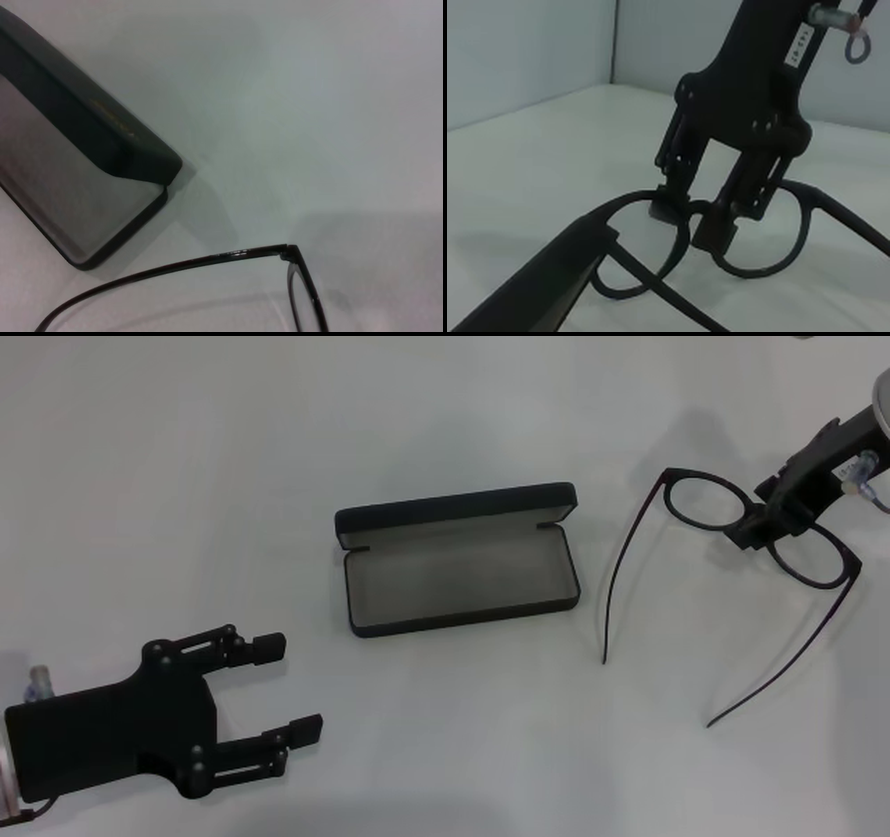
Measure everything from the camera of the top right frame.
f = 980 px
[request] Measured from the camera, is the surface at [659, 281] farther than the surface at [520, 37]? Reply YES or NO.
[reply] NO
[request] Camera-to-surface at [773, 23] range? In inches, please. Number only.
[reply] 18.1
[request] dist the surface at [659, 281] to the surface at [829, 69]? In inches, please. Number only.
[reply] 21.3
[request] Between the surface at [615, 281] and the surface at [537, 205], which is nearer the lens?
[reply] surface at [615, 281]
